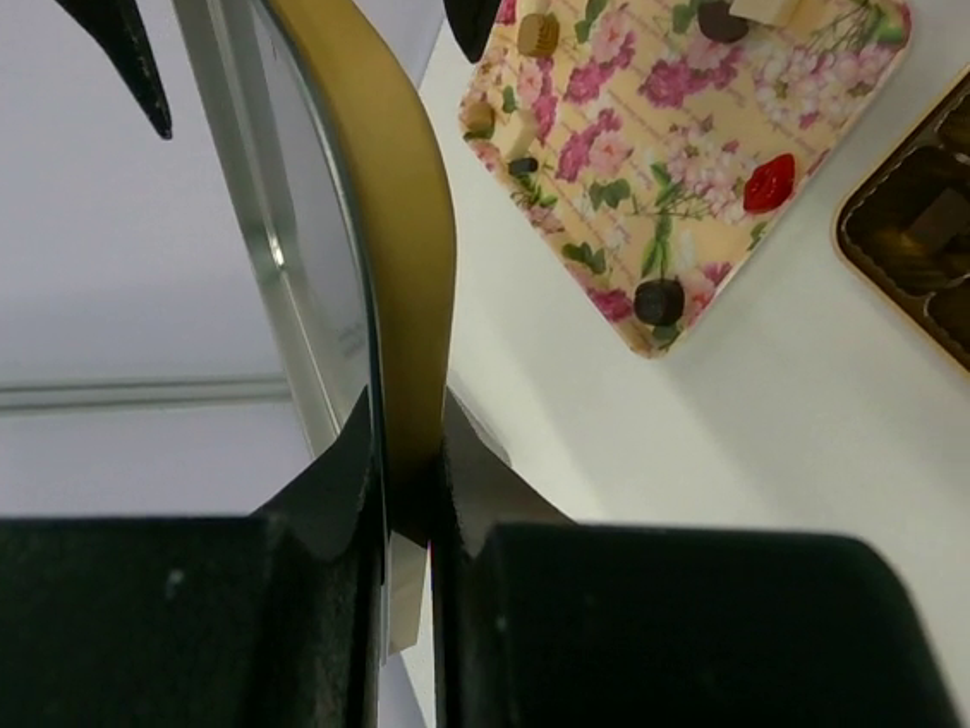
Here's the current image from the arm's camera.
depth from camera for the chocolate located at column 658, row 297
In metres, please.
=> 0.384 m.
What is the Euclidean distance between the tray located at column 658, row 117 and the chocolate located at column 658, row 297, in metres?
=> 0.108 m.
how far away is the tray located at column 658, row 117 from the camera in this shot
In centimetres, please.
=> 39.8 cm.
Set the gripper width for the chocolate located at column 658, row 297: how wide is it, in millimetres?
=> 27 mm.
